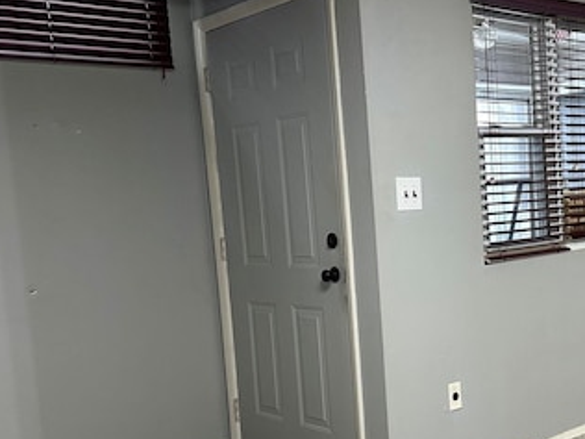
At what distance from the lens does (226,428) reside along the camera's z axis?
3973 millimetres

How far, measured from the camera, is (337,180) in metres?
3.23

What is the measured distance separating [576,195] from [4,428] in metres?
2.61

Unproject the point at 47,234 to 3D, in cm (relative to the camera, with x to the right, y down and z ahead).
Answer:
(-96, 7, 352)

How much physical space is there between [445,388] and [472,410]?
197 mm

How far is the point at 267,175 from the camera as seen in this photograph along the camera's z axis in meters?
3.63

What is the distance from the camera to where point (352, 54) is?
3121 millimetres

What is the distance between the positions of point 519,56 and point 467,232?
2.76 feet

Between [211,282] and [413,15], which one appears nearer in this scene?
[413,15]

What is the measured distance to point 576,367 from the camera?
376cm

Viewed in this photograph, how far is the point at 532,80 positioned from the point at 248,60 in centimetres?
122

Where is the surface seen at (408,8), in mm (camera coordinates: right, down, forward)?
(440, -793, 3221)

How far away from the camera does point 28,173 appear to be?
137 inches

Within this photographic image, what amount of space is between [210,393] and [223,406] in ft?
0.31

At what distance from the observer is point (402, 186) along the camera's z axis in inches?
125

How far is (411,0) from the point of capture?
3.23 meters

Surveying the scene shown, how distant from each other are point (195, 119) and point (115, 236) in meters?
0.65

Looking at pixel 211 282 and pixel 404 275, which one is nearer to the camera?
pixel 404 275

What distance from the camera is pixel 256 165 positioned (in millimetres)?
3680

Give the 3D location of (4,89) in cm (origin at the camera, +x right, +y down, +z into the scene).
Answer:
(-108, -48, 344)
